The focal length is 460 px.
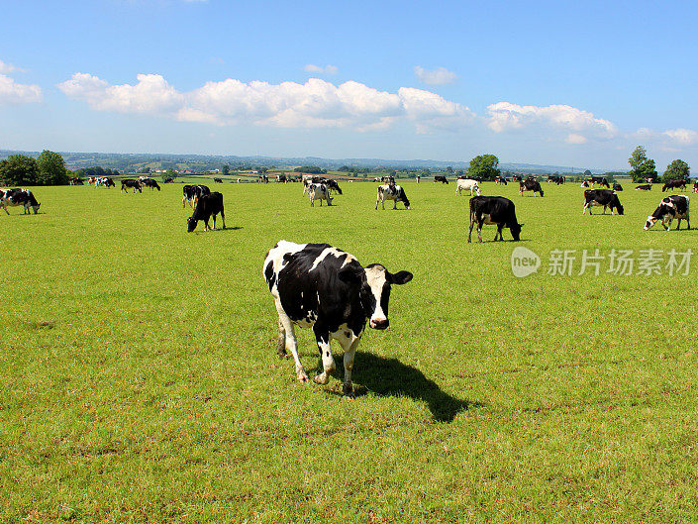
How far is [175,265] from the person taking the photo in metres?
16.0

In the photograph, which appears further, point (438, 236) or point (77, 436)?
point (438, 236)

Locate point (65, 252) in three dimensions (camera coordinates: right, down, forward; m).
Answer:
(-11.56, -0.40, 18.45)

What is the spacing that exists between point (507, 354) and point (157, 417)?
19.8ft

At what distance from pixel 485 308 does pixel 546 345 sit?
244 cm

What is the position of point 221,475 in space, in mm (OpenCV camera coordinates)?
(-1450, 2424, 5183)

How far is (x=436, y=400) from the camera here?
6.89 metres

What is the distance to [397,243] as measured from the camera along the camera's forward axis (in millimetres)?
20265

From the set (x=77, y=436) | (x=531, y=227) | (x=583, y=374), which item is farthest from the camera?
(x=531, y=227)

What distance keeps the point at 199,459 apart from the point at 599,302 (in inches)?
408

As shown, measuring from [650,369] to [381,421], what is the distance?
4906 mm

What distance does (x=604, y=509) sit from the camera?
15.8 ft

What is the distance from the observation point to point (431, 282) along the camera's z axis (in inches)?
538

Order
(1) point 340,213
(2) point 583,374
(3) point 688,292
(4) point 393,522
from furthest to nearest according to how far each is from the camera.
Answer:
(1) point 340,213, (3) point 688,292, (2) point 583,374, (4) point 393,522

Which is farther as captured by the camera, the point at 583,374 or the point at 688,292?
the point at 688,292

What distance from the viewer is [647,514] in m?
4.73

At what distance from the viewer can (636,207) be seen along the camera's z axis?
36.9 m

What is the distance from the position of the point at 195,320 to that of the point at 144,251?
977cm

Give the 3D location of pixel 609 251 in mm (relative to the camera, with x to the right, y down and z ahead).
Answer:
(10334, -433, 18666)

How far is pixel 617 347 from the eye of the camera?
8948 mm

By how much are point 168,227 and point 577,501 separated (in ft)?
80.8

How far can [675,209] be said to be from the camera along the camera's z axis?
2436 cm
